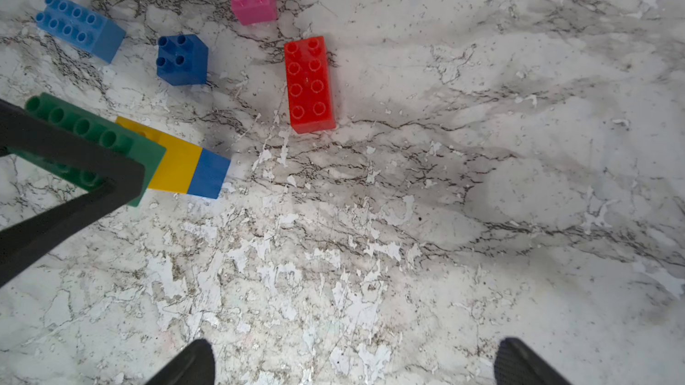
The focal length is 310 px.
Projected onto the approach axis, the distance from the fingertips to the yellow brick located at column 172, row 179 comes to 111 mm.
To touch the green brick located at column 74, row 122, the robot must shift its gripper 124 mm left, 49 mm up and 72 mm forward.
The in-plane displacement between the gripper axis and the light blue brick located at column 68, row 21 amounts to 243 mm left and 87 mm up.
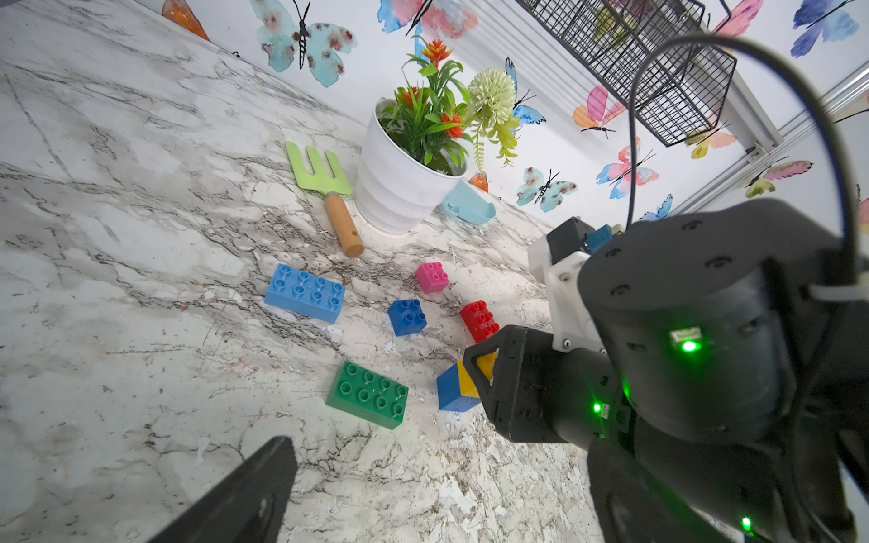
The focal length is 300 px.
Projected onto the approach axis, the distance from the fingertips to the light-blue studded plastic brick located at column 303, row 292 comes to 176 mm.
